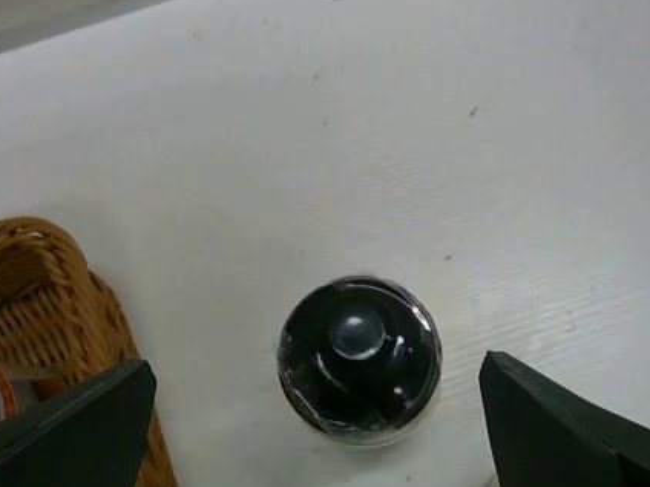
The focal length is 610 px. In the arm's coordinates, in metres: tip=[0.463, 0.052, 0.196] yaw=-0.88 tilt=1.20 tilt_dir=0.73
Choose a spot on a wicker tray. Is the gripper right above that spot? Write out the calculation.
Wicker tray: pixel (6, 293)
Going straight down, the gripper lands at: (340, 401)
Offset right in the picture ≈ -0.190 m
Offset up in the picture ≈ 0.076 m
Picture right, in the arm's axes = (cos(yaw), sin(yaw)) = (cos(-0.88), sin(-0.88)) = (0.637, -0.771)
Picture up, in the arm's axes = (-sin(yaw), cos(yaw)) = (0.771, 0.637)
Move = offset right * picture right + offset up * picture up = -0.190 * (0.637, -0.771) + 0.076 * (0.771, 0.637) = (-0.062, 0.195) m
New position = tip + move = (0.463, 0.052) + (-0.062, 0.195) = (0.401, 0.247) m
Length of the move = sqrt((-0.062)^2 + 0.195^2) = 0.205 m
Lined up (within 0.02 m)? 0.205 >= 0.02, so no
